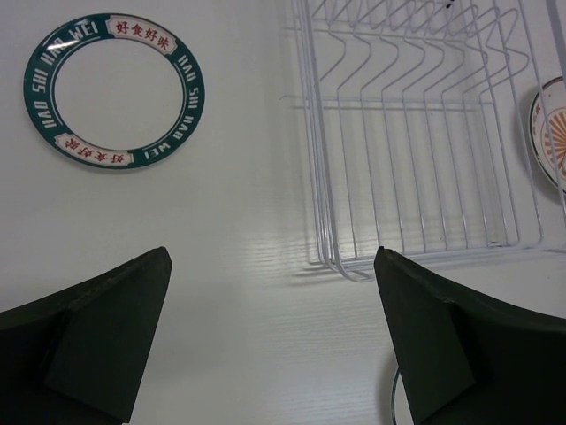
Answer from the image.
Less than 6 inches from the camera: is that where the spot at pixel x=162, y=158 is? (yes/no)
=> no
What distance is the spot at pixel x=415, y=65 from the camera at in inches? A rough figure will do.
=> 19 inches
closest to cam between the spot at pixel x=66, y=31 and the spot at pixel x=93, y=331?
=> the spot at pixel x=93, y=331
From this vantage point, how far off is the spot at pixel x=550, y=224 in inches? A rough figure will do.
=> 19 inches
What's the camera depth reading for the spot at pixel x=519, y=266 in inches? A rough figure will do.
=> 18 inches
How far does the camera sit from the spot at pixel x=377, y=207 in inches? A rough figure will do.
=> 17 inches
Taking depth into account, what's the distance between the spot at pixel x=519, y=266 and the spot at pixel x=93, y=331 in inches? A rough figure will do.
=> 20 inches
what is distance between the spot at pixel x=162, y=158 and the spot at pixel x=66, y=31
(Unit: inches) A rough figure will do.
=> 7 inches
